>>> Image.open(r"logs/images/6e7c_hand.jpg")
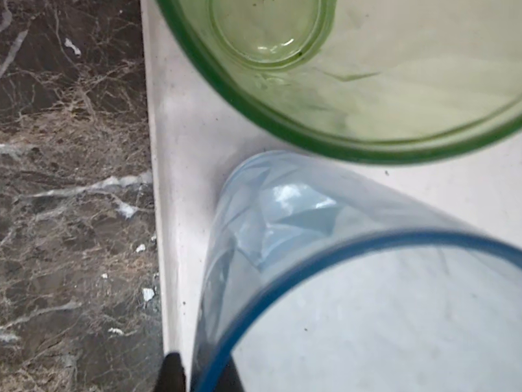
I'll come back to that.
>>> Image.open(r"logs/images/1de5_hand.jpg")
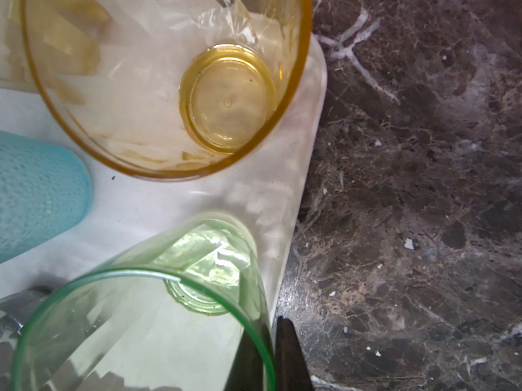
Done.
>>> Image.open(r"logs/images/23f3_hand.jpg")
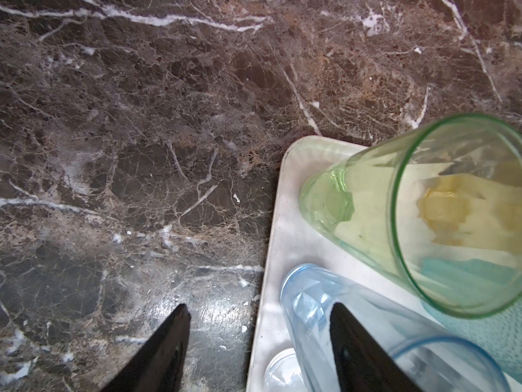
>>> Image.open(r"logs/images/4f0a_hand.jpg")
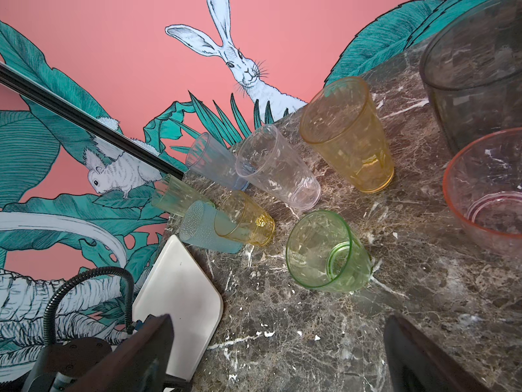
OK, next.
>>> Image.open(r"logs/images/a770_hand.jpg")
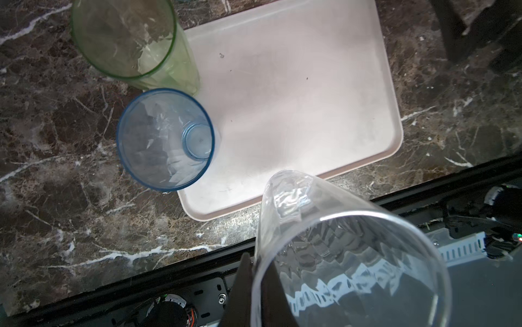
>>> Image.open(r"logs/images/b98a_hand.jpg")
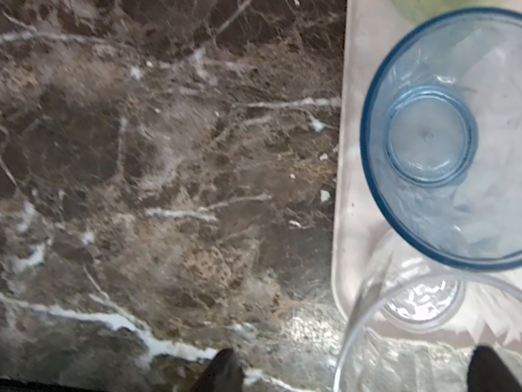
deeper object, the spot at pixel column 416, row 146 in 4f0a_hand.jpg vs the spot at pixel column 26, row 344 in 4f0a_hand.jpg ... spot at pixel column 26, row 344 in 4f0a_hand.jpg
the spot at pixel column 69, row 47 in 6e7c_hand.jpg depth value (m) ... 0.193
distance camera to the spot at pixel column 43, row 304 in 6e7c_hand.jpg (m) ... 0.223
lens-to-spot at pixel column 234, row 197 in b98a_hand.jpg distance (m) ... 0.313
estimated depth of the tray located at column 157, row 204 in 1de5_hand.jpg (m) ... 0.170
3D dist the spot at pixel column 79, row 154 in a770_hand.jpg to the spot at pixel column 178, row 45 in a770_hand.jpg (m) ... 0.264
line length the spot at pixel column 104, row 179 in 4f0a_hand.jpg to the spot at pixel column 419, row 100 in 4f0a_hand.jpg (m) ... 0.880
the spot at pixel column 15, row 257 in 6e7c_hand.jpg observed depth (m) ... 0.215
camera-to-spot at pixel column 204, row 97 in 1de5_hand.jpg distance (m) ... 0.158
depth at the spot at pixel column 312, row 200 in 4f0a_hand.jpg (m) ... 0.375
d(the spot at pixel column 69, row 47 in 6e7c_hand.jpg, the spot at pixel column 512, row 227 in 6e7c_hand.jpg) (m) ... 0.233
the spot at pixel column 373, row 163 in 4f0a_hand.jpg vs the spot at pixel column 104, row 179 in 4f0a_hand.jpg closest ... spot at pixel column 373, row 163 in 4f0a_hand.jpg
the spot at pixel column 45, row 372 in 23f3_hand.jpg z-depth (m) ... 0.196
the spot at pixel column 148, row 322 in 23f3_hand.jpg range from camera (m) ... 0.210
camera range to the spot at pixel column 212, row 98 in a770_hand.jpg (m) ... 0.295
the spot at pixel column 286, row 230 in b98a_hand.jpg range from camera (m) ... 0.308
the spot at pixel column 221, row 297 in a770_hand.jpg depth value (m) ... 0.317
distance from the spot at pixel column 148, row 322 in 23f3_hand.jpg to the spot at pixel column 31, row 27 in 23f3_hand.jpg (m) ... 0.271
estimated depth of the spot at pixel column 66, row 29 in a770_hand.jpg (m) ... 0.278
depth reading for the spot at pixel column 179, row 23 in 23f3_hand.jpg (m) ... 0.210
